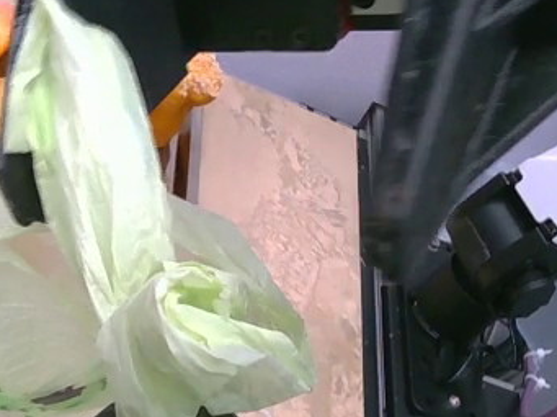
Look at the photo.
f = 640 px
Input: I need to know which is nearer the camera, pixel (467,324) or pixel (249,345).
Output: pixel (249,345)
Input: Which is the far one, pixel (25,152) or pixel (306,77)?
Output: pixel (306,77)
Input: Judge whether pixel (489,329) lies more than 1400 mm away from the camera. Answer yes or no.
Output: no
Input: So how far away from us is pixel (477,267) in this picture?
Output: about 481 mm
